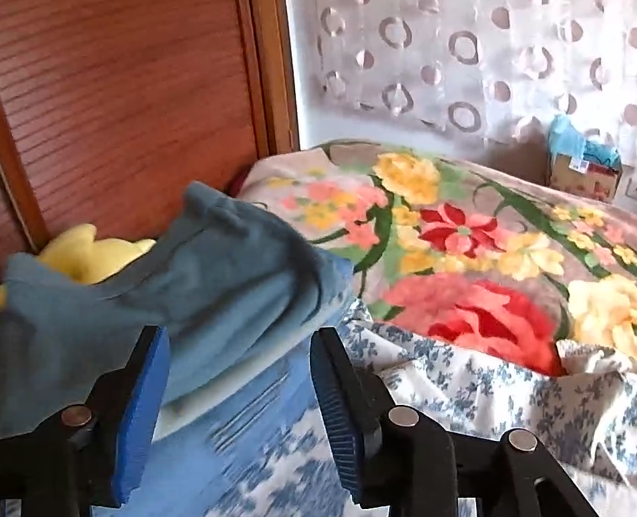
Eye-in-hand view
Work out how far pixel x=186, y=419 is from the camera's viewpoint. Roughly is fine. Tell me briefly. About 22 centimeters.
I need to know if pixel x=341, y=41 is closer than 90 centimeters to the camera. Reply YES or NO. NO.
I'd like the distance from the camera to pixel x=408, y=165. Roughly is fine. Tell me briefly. Roughly 108 centimeters from the viewpoint.
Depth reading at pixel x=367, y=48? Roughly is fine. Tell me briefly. Close to 163 centimeters.
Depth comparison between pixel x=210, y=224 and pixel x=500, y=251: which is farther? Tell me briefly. pixel x=500, y=251
